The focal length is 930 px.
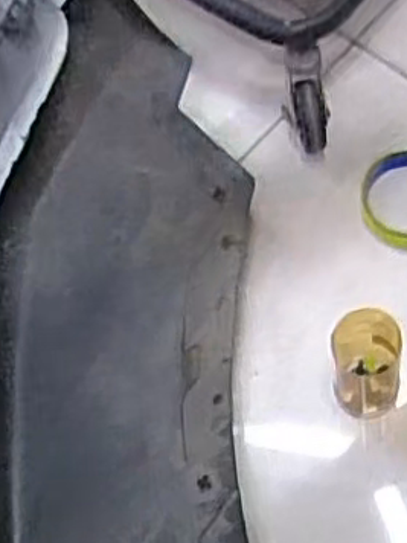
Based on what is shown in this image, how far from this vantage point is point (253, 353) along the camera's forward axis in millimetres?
746

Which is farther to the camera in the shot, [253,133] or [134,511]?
[253,133]

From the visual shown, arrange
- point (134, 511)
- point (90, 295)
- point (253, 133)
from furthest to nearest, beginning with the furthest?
1. point (253, 133)
2. point (90, 295)
3. point (134, 511)

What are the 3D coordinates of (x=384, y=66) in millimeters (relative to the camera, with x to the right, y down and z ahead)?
(166, -185, 865)

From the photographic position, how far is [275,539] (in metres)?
0.678

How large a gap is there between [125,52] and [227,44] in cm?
10.1

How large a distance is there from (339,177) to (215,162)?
0.375 ft

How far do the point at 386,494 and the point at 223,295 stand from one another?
0.201 metres

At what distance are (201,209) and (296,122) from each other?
0.122 meters

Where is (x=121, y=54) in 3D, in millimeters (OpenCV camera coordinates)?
(-63, -171, 791)

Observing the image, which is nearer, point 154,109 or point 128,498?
point 128,498

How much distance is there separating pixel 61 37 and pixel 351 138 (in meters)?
0.253

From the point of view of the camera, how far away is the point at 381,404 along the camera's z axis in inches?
28.14

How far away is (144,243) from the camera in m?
0.764

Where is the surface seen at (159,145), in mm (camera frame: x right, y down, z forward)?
(-34, -101, 792)

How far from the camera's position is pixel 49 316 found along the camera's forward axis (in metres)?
0.754

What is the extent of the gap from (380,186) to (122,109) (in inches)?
8.72

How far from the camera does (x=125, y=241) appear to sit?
768mm

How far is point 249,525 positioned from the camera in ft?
2.239

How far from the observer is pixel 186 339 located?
28.71 inches

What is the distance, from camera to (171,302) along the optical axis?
743 millimetres

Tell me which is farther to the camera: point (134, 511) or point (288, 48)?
point (288, 48)

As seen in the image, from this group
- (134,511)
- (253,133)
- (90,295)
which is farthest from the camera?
(253,133)
